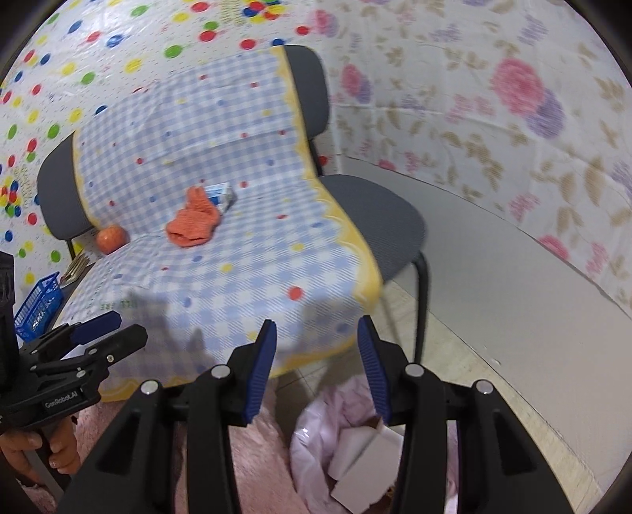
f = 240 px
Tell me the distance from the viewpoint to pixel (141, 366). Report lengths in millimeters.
233 millimeters
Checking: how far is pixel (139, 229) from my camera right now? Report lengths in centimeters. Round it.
48 centimeters
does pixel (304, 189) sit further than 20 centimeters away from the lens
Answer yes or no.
Yes
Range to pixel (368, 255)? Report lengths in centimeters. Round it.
26 centimeters
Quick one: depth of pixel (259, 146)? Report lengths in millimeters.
476 millimeters
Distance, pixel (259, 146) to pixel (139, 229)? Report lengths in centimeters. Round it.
35 centimeters
